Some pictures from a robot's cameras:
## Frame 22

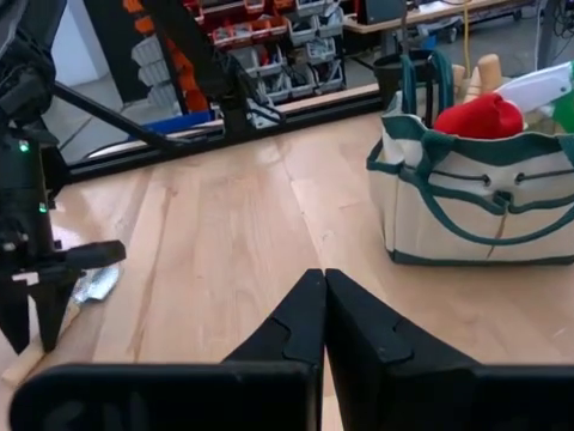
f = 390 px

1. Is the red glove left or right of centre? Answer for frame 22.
right
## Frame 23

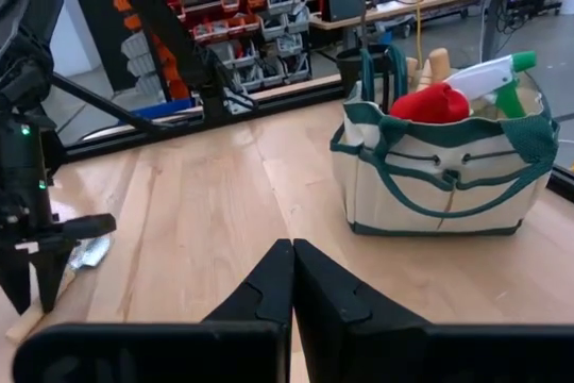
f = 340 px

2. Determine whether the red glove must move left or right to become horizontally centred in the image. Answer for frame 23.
left
